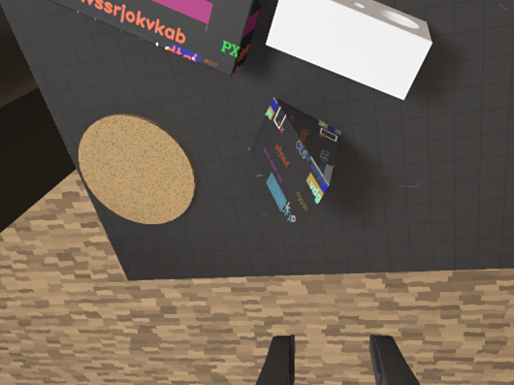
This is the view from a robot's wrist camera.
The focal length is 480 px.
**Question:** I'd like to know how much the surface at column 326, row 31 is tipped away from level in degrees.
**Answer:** 0

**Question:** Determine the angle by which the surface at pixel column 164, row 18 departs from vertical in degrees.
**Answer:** 90

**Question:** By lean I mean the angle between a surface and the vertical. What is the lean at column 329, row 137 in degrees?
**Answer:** 0

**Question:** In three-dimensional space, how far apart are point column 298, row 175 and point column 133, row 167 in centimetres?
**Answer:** 15.8

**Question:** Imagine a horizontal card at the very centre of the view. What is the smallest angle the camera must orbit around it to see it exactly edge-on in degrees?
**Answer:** 57

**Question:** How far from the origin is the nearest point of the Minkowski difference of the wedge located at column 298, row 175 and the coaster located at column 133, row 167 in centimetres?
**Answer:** 5.1

